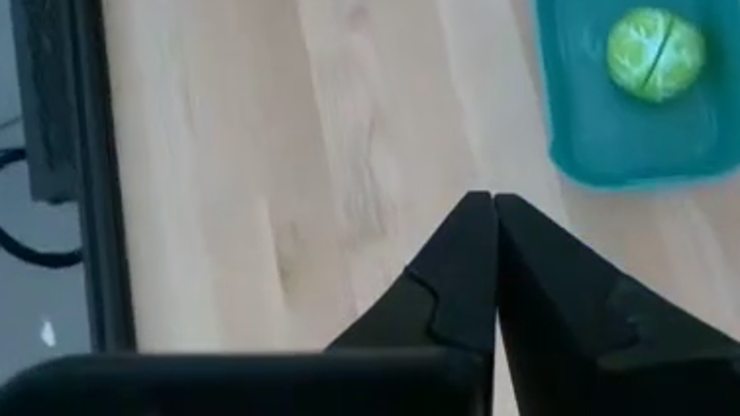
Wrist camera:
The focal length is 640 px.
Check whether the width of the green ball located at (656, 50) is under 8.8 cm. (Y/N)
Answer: Y
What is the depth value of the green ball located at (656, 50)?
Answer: about 33.1 cm
